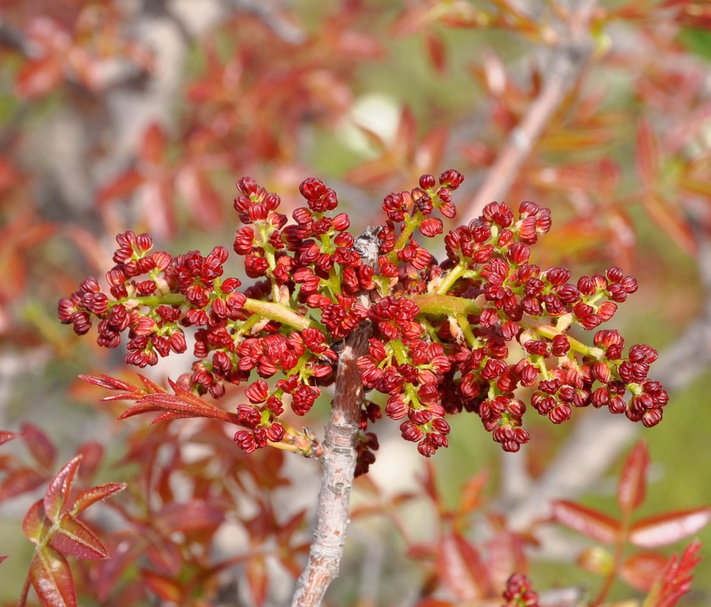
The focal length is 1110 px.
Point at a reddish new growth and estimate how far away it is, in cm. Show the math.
Position in the image: (405, 307)
Edge pixels: (72, 294), (656, 354)
Apparent span = √((656 − 72)² + (354 − 294)²) = 587 px
Physical span ≈ 8.5 cm
Distance from the camera = focal length × physical span / apparent span = 1110 × 8.5 / 587 = 16.1 cm
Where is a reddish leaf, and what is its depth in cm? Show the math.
Position in the image: (177, 405)
Edge pixels: (119, 415), (232, 415)
Apparent span = 232 − 119 = 113 px
Physical span ≈ 1.6 cm
Distance from the camera = focal length × physical span / apparent span = 1110 × 1.6 / 113 = 15.7 cm
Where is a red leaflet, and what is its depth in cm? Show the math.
Position in the image: (633, 479)
Edge pixels: (626, 512), (641, 441)
Apparent span = √((641 − 626)² + (512 − 441)²) = 73 px
Physical span ≈ 1.4 cm
Distance from the camera = focal length × physical span / apparent span = 1110 × 1.4 / 73 = 21.3 cm
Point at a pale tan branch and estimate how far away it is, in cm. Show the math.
Position in the image: (336, 475)
Edge pixels: (312, 606), (362, 324)
Apparent span = √((362 − 312)² + (606 − 324)²) = 286 px
Physical span ≈ 4.2 cm
Distance from the camera = focal length × physical span / apparent span = 1110 × 4.2 / 286 = 16.3 cm
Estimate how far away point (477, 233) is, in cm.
15.8
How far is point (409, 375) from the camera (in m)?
0.155
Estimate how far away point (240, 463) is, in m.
0.234
